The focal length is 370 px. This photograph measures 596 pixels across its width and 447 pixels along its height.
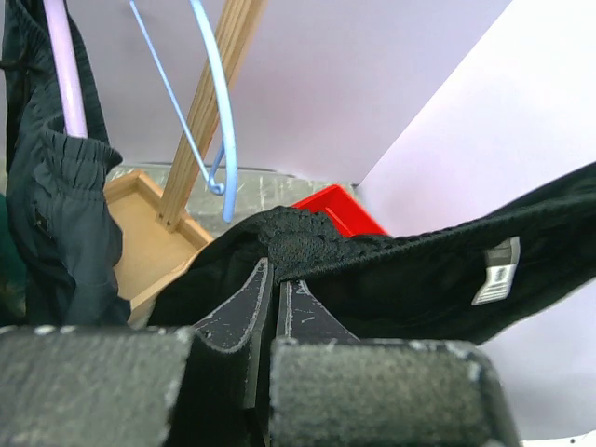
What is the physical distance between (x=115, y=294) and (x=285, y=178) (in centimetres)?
80.8

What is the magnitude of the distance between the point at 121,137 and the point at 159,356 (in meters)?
0.849

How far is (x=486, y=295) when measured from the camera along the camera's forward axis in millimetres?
210

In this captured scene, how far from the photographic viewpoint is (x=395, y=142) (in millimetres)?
1086

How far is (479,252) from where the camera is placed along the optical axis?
7.27 inches

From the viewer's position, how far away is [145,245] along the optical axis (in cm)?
71.1

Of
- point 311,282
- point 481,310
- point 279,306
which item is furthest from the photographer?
point 481,310

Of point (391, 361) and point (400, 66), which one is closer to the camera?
point (391, 361)

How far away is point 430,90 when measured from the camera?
95.8cm

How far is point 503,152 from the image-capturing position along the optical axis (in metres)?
0.831

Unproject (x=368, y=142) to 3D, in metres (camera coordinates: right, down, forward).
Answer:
(0.207, -0.243, 1.056)

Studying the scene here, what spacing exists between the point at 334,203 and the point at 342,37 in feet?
1.399

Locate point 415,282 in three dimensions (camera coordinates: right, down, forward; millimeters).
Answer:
(60, 28, 182)

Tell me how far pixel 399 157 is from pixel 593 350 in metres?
0.639

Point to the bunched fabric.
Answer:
(400, 269)

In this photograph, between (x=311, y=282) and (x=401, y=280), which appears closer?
(x=311, y=282)

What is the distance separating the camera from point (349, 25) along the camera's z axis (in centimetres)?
73.5

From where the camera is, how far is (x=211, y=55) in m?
0.325
